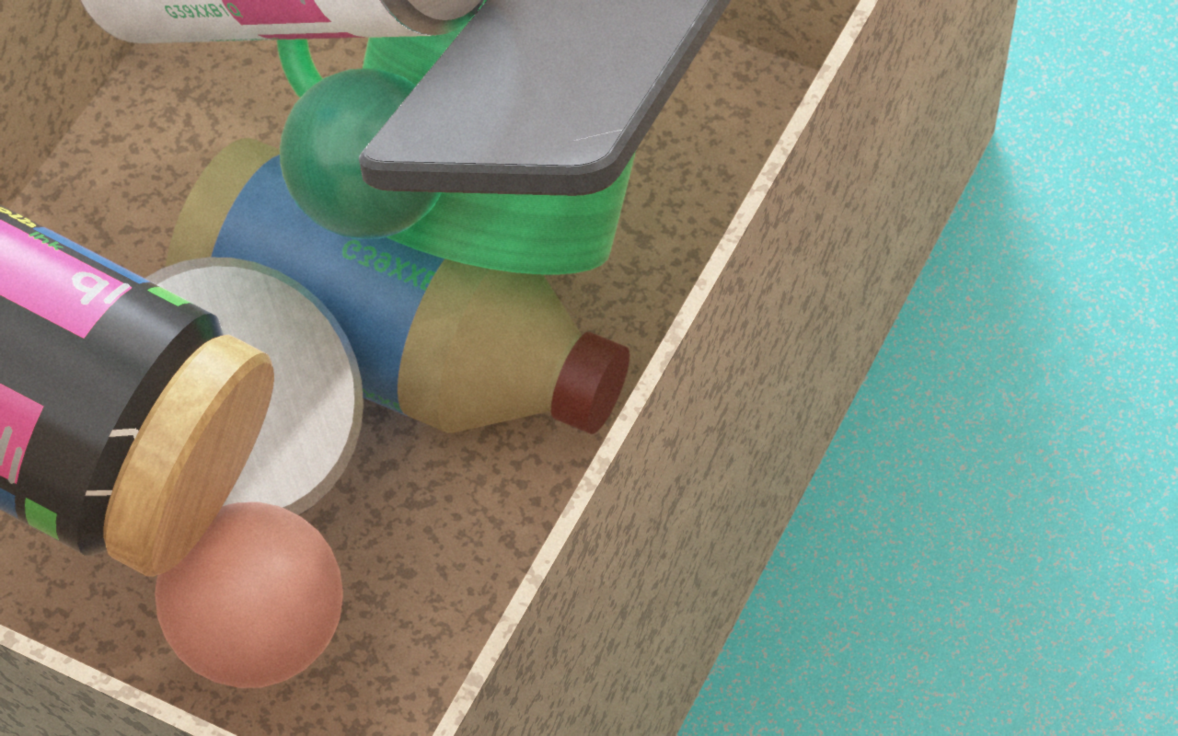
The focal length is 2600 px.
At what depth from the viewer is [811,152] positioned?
664mm

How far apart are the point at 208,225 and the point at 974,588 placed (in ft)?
0.882

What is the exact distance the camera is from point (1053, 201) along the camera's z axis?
906mm

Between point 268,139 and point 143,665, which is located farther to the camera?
point 268,139

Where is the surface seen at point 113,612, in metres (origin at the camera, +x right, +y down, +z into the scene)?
(-0.150, 0.077, 0.822)

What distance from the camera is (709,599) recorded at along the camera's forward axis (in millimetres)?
764

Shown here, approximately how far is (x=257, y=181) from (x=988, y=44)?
0.790 feet

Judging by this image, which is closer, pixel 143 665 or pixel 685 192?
pixel 143 665

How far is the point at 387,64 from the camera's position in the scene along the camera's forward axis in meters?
0.790

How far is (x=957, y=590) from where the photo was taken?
82.3 centimetres

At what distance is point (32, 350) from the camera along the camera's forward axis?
68.1cm

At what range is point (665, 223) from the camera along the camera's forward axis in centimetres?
90.0

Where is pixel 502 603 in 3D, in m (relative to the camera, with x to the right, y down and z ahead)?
(-0.027, 0.074, 0.821)

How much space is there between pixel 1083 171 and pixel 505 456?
23.2 centimetres

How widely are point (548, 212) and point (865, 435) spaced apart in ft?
0.458

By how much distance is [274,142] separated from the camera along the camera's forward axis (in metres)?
0.923

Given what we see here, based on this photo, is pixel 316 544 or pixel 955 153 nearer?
pixel 316 544
